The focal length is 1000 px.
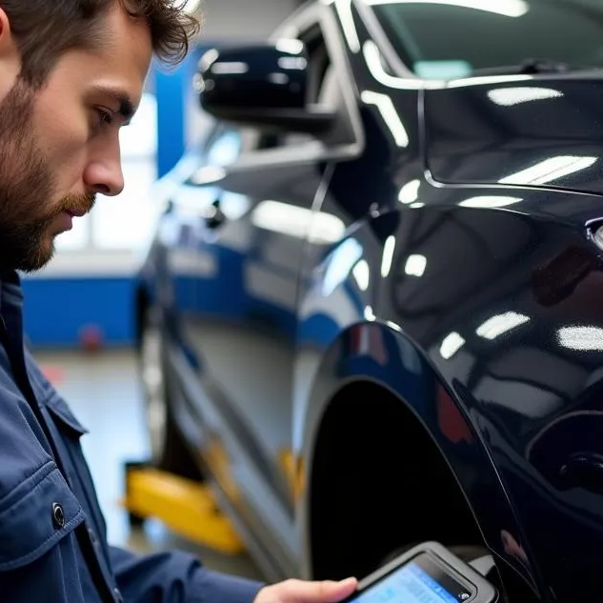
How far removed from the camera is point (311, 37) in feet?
6.48

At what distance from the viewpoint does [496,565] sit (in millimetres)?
856

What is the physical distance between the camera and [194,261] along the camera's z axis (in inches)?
88.5

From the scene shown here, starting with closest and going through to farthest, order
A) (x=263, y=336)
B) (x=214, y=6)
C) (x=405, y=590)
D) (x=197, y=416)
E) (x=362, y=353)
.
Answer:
1. (x=405, y=590)
2. (x=362, y=353)
3. (x=263, y=336)
4. (x=197, y=416)
5. (x=214, y=6)

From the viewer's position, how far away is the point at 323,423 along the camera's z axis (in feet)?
4.28

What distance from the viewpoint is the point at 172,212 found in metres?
2.60

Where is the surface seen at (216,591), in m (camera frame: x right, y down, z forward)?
(-0.10, 0.33, 1.11)

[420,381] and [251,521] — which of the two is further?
[251,521]

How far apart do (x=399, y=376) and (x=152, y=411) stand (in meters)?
2.21

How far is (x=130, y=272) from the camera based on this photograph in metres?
10.0

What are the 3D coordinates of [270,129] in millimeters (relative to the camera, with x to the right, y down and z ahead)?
(-52, -283, 1659)

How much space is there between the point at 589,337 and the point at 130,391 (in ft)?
18.6

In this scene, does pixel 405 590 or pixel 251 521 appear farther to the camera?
pixel 251 521

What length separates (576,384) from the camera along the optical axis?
2.56ft

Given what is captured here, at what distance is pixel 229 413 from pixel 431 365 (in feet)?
3.59

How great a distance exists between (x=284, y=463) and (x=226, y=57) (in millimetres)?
673

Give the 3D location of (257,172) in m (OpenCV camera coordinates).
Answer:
(-0.09, -0.25, 1.94)

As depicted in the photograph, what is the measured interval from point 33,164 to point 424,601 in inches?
20.3

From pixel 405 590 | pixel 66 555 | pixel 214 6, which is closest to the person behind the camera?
pixel 66 555

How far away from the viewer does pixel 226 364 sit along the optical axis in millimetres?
1980

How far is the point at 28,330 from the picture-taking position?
9722 millimetres

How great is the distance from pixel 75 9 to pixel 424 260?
43 centimetres

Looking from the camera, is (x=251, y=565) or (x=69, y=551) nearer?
(x=69, y=551)
